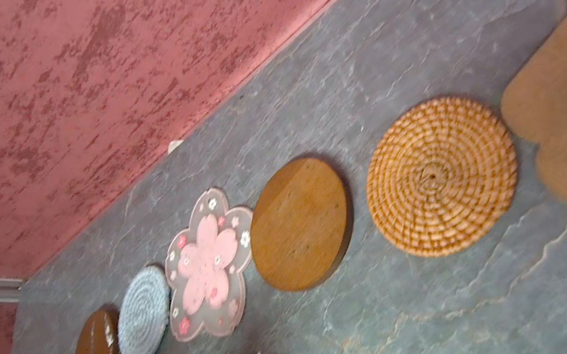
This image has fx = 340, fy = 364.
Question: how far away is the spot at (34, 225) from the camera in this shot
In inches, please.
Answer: approximately 26.4 inches

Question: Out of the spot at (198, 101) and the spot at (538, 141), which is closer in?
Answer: the spot at (538, 141)

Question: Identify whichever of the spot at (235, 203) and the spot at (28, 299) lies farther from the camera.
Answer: the spot at (28, 299)

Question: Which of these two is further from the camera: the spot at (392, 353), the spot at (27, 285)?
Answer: the spot at (27, 285)

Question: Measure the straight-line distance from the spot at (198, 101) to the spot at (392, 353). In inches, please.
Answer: approximately 15.1 inches

